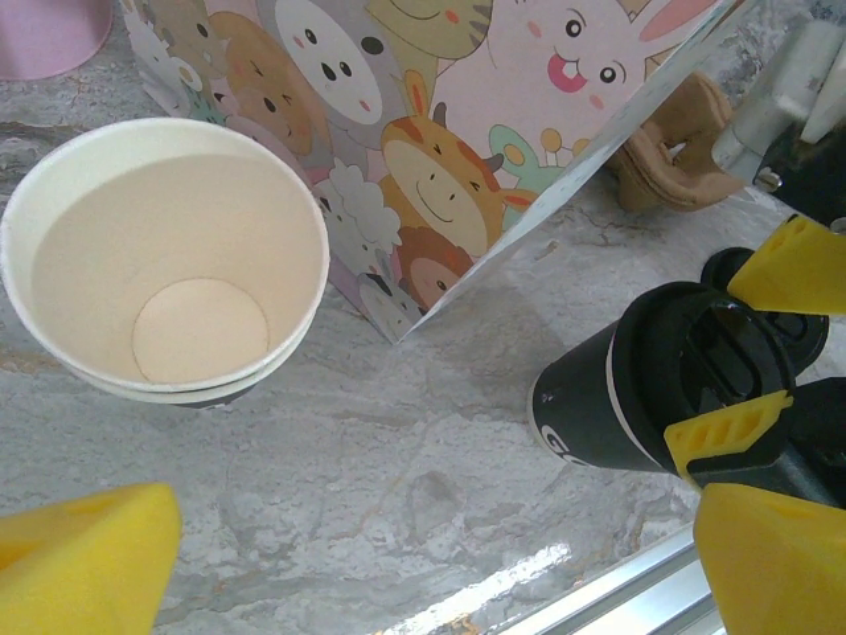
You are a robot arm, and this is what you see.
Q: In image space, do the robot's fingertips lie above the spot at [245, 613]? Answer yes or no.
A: Yes.
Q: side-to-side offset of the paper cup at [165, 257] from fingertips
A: Left: 118 mm.
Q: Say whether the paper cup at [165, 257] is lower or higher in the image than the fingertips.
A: Higher.
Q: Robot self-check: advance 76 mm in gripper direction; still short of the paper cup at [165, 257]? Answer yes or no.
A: Yes.
